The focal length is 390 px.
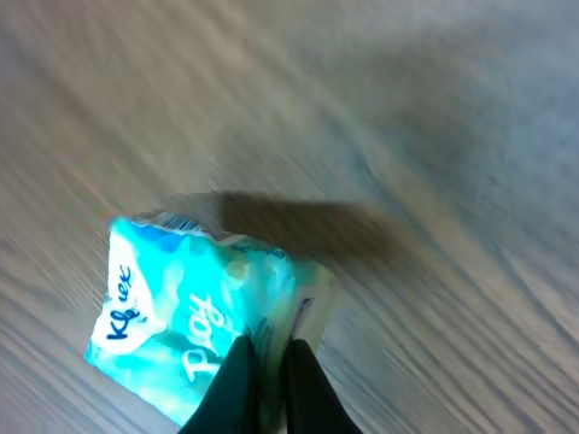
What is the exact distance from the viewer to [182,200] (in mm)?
166

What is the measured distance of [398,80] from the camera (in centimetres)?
13.2

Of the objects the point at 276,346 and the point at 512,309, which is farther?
the point at 512,309

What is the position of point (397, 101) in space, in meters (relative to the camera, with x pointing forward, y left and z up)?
(0.133, -0.037, 0.039)

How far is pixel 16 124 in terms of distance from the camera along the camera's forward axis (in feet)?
0.608

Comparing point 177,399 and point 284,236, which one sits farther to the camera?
point 284,236

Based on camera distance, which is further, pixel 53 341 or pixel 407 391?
pixel 53 341

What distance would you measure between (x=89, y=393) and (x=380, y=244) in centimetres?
17.5

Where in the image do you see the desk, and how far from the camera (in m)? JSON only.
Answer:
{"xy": [503, 181], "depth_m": 0.129}

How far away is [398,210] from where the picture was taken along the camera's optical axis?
0.140m

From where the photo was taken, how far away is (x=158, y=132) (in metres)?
0.163

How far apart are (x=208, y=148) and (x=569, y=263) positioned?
0.134 m

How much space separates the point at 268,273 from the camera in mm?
97

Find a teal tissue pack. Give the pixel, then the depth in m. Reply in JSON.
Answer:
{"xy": [191, 316], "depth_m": 0.105}

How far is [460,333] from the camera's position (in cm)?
14.2

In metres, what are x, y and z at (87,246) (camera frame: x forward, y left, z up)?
(0.187, 0.098, -0.014)

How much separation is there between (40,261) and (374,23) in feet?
0.630

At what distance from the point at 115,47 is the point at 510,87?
5.92 inches

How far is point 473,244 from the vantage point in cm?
13.5
